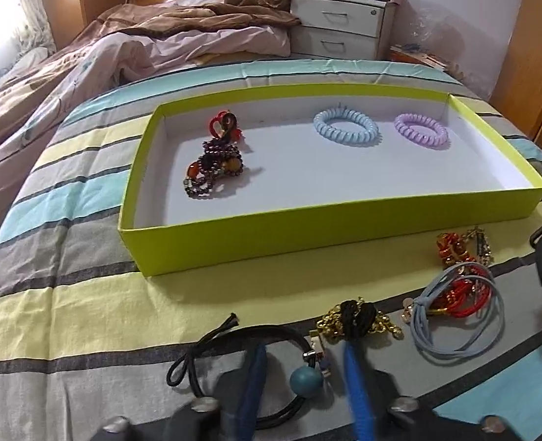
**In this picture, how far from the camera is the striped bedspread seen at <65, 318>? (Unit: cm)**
13.0 cm

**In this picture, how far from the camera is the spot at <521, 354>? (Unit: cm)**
10.5 cm

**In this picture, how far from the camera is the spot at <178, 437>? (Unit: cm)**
5.8 cm

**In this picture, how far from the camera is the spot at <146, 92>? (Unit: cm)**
33.7 cm

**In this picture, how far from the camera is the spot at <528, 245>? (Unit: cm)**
15.7 cm

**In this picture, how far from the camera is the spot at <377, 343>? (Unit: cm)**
12.1 cm

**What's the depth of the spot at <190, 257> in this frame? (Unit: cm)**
14.3 cm

